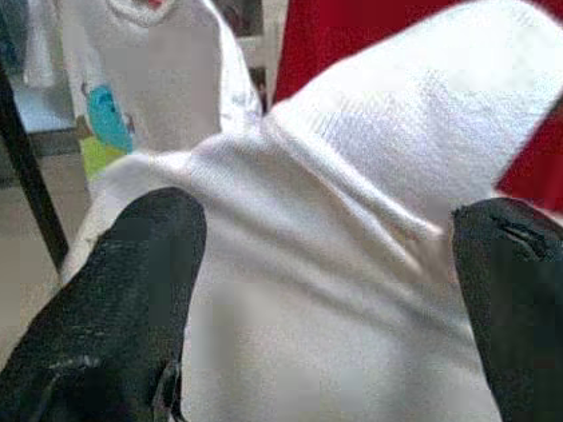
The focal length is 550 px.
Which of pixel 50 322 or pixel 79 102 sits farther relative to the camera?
pixel 79 102

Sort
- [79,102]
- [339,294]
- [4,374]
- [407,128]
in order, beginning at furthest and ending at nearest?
[79,102] > [339,294] > [407,128] > [4,374]

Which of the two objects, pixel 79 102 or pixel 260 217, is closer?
pixel 260 217

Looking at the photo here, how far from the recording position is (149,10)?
41.1 cm

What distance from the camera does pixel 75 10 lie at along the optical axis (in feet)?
1.517

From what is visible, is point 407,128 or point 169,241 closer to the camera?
point 169,241

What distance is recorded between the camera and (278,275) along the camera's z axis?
0.140 meters

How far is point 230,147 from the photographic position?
0.117 metres

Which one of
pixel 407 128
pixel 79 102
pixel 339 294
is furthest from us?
pixel 79 102

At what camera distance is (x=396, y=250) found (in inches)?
4.74

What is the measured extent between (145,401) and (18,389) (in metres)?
0.016

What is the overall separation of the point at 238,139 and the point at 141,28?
34.8 centimetres

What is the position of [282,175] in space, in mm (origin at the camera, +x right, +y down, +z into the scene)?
(0, -8, 117)

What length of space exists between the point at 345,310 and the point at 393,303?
13mm

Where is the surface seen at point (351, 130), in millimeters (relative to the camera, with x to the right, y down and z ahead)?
(14, -16, 108)

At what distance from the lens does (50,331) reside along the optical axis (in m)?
0.064

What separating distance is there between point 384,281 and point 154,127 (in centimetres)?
40.9

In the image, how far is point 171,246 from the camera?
8.3 centimetres

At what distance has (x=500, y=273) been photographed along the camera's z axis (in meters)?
0.084

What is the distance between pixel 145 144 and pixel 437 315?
44.3 centimetres

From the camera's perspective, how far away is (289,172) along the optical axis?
0.380ft

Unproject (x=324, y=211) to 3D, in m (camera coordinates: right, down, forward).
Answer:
(0.009, 0.000, 0.120)

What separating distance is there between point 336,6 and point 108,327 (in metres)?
0.530
